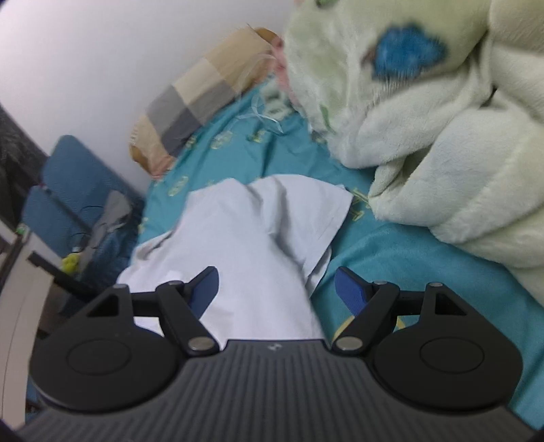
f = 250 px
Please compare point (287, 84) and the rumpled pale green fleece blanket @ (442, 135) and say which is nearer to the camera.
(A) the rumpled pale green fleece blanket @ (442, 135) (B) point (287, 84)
A
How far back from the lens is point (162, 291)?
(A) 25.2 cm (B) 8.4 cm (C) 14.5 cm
B
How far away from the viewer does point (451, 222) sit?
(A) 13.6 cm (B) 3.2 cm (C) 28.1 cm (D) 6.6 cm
A
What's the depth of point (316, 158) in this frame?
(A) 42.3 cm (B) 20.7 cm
A
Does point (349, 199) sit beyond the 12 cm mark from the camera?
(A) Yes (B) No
A
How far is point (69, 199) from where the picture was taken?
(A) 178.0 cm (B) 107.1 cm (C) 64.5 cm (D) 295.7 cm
B
